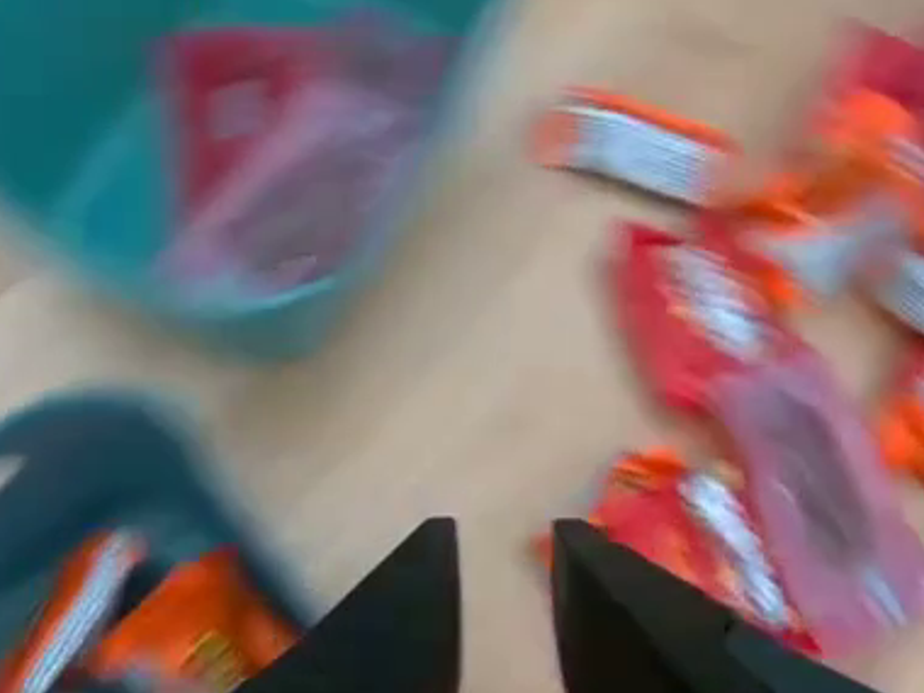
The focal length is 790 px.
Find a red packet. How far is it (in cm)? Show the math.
Position in the image: (808, 497)
Edge pixels: (731, 374), (867, 641)
Size in the image = sqrt((867 - 731)^2 + (641 - 374)^2) = 300 px
True size ≈ 11.0 cm
Depth = focal length * true size / size in the image = 790 * 11.0 / 300 = 29.0 cm
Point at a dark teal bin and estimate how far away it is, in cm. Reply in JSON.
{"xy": [35, 100], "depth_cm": 28.1}
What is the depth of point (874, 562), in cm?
29.7
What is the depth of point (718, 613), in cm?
7.6
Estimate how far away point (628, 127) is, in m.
0.330
